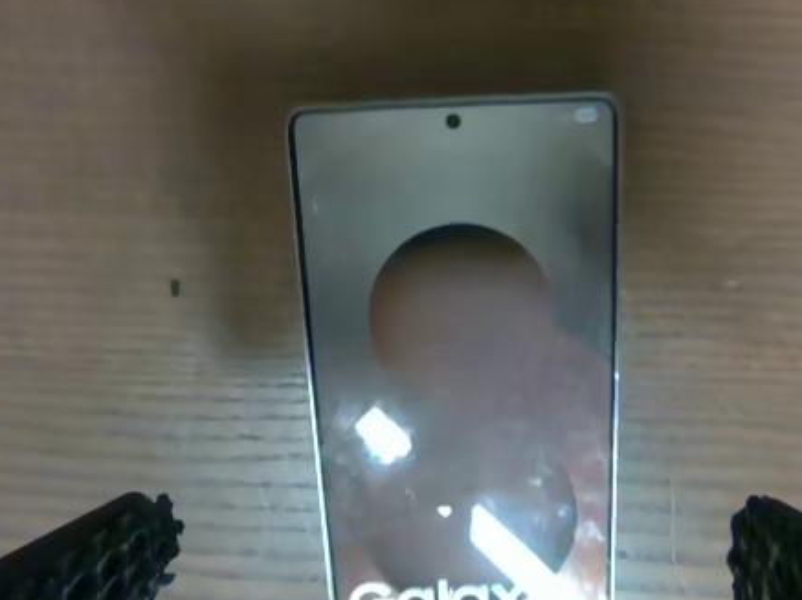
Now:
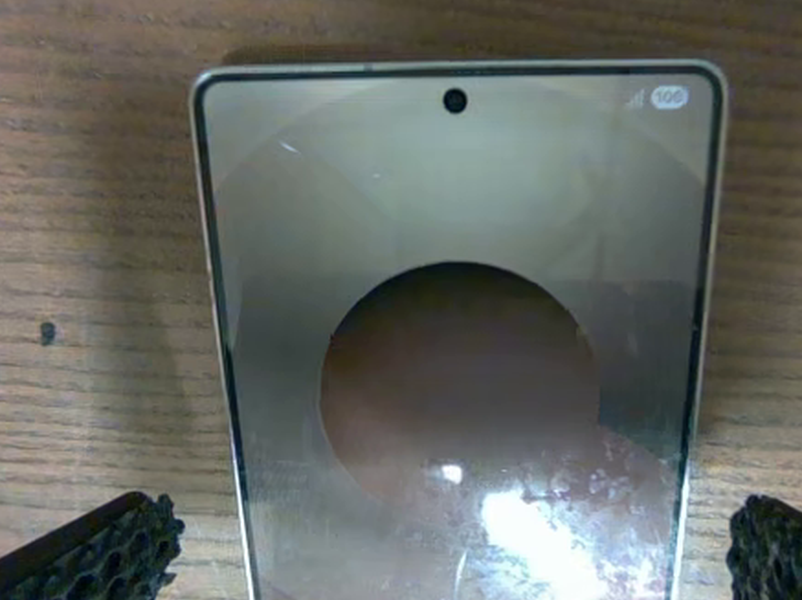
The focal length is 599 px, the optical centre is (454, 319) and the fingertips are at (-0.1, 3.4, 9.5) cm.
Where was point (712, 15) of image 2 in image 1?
[617, 42]
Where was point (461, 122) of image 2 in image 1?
[457, 134]
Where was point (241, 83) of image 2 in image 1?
[317, 115]
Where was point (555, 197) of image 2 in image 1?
[517, 178]
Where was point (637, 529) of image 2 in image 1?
[585, 405]
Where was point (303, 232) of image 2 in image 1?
[357, 208]
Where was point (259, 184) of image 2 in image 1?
[330, 180]
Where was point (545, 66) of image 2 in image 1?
[508, 99]
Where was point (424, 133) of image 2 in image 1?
[434, 141]
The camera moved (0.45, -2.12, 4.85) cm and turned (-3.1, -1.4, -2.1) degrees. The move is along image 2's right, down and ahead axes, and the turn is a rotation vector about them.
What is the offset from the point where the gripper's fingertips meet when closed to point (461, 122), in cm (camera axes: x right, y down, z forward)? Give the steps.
In image 1: (457, 134)
Lens distortion: small
Without the rotation = (457, 134) rotated by (3.1, 1.4, 2.1) degrees = (479, 98)
Parallax in y = 98 − 122 = -24 px
Pixels from centre = 98 − 319 = -221 px
Depth = (focal length × move down − pixels from centre × move ahead) ÷ parallax = (599 × (-2.12) − (-221) × 4.85) ÷ (-24) = (-1269.88 − (-1071.85)) ÷ (-24) = -198.03 ÷ (-24) = 8.3 cm
Right of the camera = (x − centre x) × depth ÷ focal length = (461 − 454) × 8.3 ÷ 599 = 0.1 cm
Down from the camera = (y − centre y) × depth ÷ focal length = (122 − 319) × 8.3 ÷ 599 = -2.7 cm
From the fingertips = (right, down, depth) − fingertips = (0.1, -2.7, 8.3) − (-0.1, 3.4, 9.5) = (0.2, -6.1, -1.2) cm
Between the fingers? no
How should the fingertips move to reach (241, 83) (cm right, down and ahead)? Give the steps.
In image 1: (317, 115)
Lens distortion: small
Without the rotation = (317, 115) rotated by (3.1, 1.4, 2.1) degrees = (338, 75)
Parallax in x = 338 − 241 = 97 px
Pixels from centre = 338 − 454 = -116 px
Depth = (focal length × move right − pixels from centre × move ahead) ÷ parallax = (599 × 0.45 − (-116) × 4.85) ÷ 97 = (269.55 − (-562.6)) ÷ 97 = 832.15 ÷ 97 = 8.6 cm
Right of the camera = (x − centre x) × depth ÷ focal length = (241 − 454) × 8.6 ÷ 599 = -3.1 cm
Down from the camera = (y − centre y) × depth ÷ focal length = (83 − 319) × 8.6 ÷ 599 = -3.4 cm
From the fingertips = (right, down, depth) − fingertips = (-3.1, -3.4, 8.6) − (-0.1, 3.4, 9.5) = (-3.0, -6.8, -0.9) cm
Between the fingers? no
